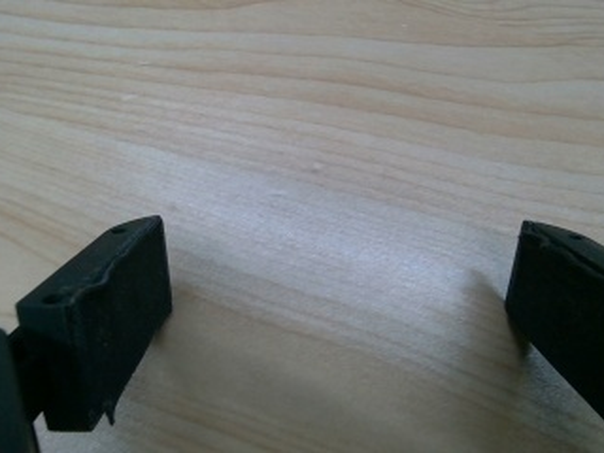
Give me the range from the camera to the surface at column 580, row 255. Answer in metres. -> roughly 0.071 metres
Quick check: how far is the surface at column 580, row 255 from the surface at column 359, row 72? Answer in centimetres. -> roughly 8.9 centimetres
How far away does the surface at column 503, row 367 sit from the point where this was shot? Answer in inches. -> roughly 3.7 inches
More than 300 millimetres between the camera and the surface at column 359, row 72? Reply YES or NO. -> NO
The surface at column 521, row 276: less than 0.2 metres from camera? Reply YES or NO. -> YES
